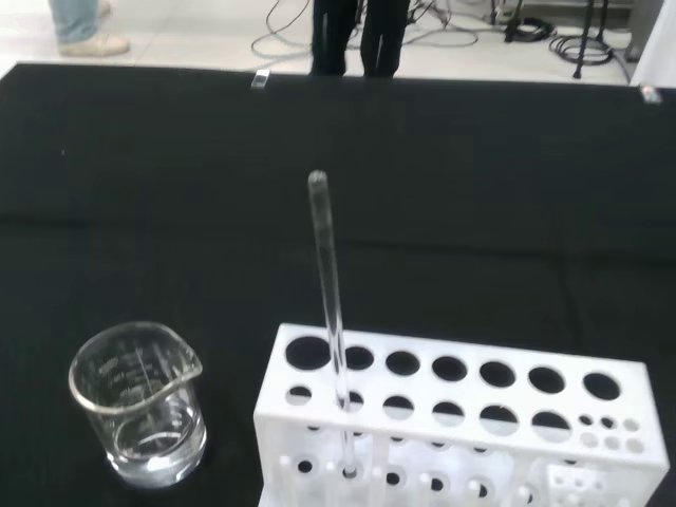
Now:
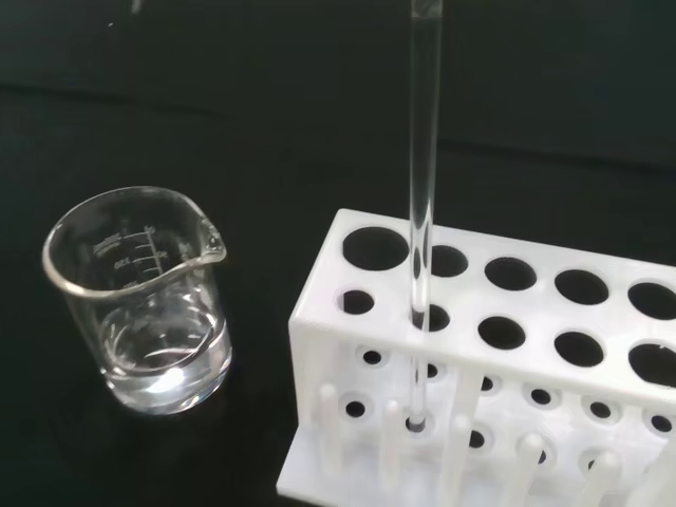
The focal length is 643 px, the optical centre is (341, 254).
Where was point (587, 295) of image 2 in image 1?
[453, 374]
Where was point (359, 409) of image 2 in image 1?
[308, 466]
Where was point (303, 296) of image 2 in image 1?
[261, 394]
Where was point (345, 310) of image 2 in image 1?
[292, 401]
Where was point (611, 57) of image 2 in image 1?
[481, 153]
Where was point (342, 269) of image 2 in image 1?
[287, 371]
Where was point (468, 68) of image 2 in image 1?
[371, 170]
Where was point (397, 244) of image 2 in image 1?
[324, 346]
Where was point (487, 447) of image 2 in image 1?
[402, 483]
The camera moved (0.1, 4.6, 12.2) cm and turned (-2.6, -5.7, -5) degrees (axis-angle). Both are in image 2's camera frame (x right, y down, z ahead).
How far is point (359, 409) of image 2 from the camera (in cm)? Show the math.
Match in image 1: (308, 466)
Lens distortion: small
With the camera's turn undone = (308, 466) rotated by (2.6, 5.7, 5) degrees = (355, 433)
Disparity in y = 433 - 409 = 24 px
Pixels from centre = 433 - 254 = 179 px
Depth = (focal length · move down - pixels from centre · move ahead) / disparity = (643 · 4.6 - 179 · 12.2) / 24 = (2957.8 - 2183.8) / 24 = 774 / 24 = 32.2 cm
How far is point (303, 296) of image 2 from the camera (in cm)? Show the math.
Match in image 1: (261, 394)
Lens distortion: small
With the camera's turn undone = (261, 394) rotated by (2.6, 5.7, 5) degrees = (315, 358)
Disparity in y = 358 - 296 = 62 px
Pixels from centre = 358 - 254 = 104 px
Depth = (focal length · move down - pixels from centre · move ahead) / disparity = (643 · 4.6 - 104 · 12.2) / 62 = (2957.8 - 1268.8) / 62 = 1689 / 62 = 27.2 cm
